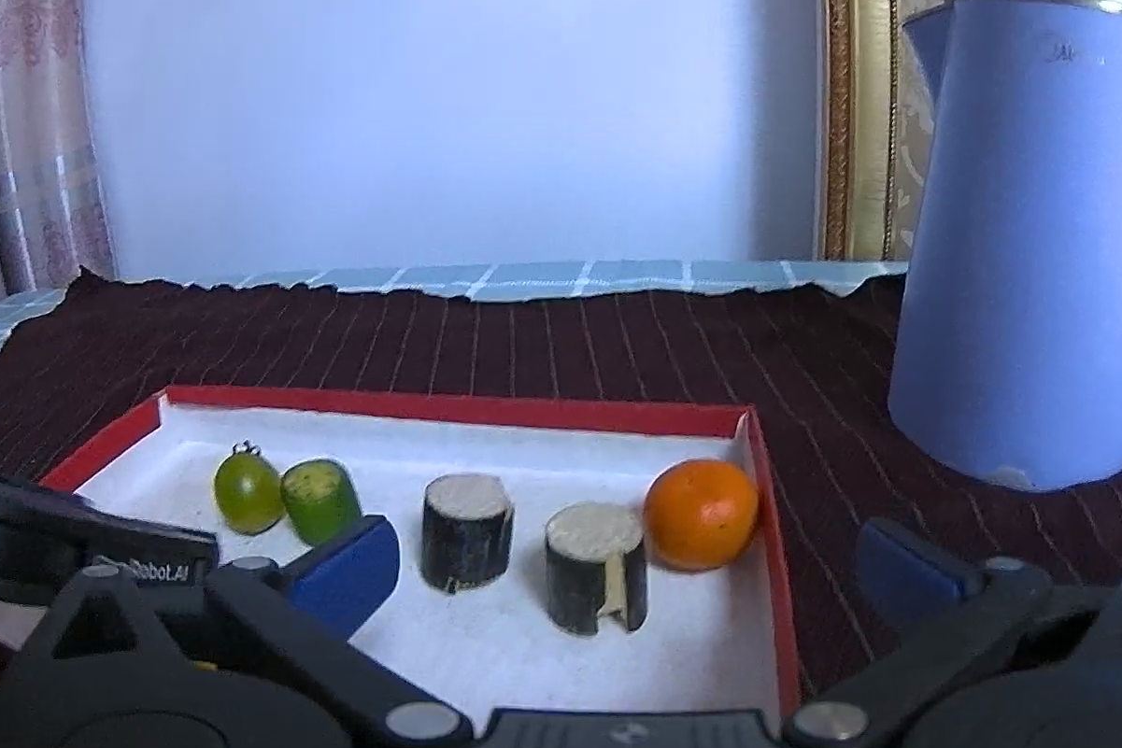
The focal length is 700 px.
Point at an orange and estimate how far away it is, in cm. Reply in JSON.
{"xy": [700, 502], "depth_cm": 23.7}
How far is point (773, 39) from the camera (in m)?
0.73
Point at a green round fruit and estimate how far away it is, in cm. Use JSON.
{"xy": [248, 490], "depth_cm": 25.7}
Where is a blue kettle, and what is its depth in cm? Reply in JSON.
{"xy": [1043, 330], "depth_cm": 26.5}
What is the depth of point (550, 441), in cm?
30.8
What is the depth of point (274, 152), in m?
0.89
